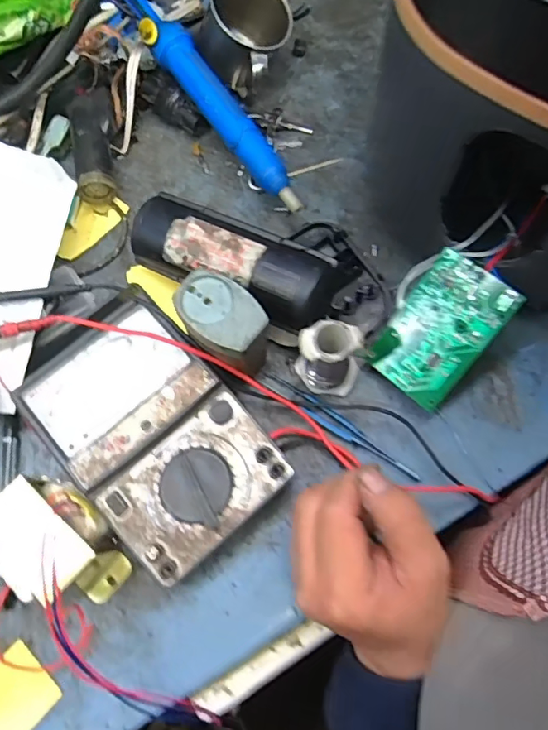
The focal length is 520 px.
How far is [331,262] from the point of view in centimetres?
35.0

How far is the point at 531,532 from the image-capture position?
0.950ft

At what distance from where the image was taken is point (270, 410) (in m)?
0.383

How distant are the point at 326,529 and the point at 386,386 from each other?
0.141 meters

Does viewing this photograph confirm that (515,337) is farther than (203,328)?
Yes

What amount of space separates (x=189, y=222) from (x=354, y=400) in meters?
0.174

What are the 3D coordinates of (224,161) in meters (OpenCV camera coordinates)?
(-0.043, -0.176, 0.449)

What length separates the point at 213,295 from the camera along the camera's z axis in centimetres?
32.8

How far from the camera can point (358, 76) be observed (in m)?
0.475

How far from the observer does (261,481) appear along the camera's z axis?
1.076 feet

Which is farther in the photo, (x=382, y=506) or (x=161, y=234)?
(x=161, y=234)

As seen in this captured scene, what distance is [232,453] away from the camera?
33.3 cm

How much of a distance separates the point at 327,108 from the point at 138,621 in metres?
0.438

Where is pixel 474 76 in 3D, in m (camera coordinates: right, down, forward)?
(0.092, -0.132, 0.237)

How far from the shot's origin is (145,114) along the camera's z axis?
462 mm

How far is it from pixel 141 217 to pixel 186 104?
135 mm

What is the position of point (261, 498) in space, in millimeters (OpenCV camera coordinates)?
(-8, 84, 324)

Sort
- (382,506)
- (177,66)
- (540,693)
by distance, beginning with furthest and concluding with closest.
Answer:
(177,66)
(382,506)
(540,693)

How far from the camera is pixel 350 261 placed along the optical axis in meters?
0.395

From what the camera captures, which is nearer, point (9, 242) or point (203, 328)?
point (203, 328)

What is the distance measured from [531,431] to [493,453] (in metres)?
0.033

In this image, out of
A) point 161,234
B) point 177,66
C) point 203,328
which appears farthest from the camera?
point 177,66

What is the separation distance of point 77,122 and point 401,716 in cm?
46.9
